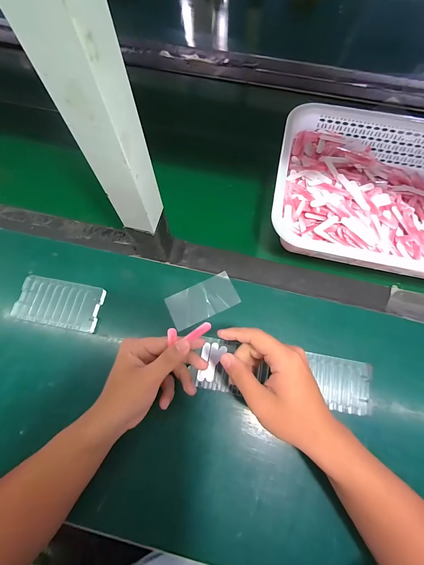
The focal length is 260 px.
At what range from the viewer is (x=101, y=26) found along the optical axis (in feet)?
0.500

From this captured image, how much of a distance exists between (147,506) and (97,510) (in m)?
0.057

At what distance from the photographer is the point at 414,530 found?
228 mm

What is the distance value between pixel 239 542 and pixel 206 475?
2.97 inches

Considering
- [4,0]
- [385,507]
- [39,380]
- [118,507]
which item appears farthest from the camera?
[39,380]

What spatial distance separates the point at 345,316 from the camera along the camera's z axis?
382 millimetres

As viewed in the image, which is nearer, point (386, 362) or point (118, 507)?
point (118, 507)

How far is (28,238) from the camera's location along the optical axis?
42.4cm

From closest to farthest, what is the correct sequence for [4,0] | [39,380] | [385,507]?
[4,0] → [385,507] → [39,380]

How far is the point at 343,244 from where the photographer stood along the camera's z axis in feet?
1.225

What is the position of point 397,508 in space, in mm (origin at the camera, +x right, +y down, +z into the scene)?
(164, 200, 229)

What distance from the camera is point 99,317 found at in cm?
38.7

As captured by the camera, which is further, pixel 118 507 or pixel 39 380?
pixel 39 380

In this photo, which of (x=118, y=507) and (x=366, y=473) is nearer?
(x=366, y=473)

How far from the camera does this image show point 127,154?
0.217 meters

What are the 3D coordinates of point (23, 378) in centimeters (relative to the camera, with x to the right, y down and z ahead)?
(-26.0, 13.3, 35.7)

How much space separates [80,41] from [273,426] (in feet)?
1.022

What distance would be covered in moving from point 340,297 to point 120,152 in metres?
0.352

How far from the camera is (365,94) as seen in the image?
0.534 meters

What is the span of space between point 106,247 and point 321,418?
375 mm

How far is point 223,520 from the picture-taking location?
1.028ft

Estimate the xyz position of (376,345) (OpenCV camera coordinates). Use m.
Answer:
(0.237, 0.090, 0.372)

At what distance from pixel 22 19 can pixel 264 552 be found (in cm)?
50.9
